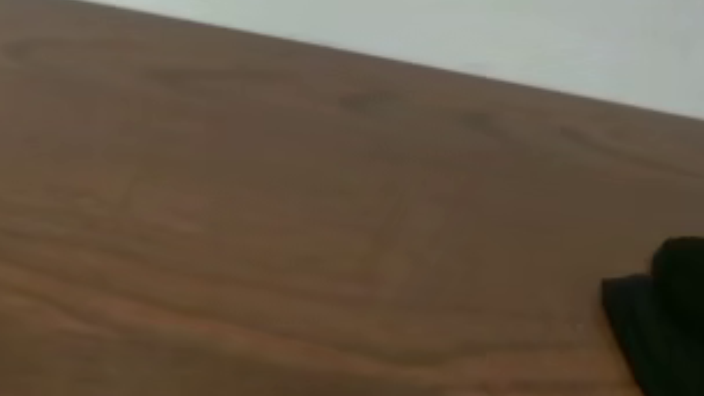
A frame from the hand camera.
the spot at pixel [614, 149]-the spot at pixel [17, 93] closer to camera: spot at pixel [17, 93]
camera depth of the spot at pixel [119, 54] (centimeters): 52.8
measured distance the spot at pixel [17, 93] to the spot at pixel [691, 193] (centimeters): 45.1
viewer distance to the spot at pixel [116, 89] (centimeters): 48.7
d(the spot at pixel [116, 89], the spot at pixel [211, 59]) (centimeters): 8.6
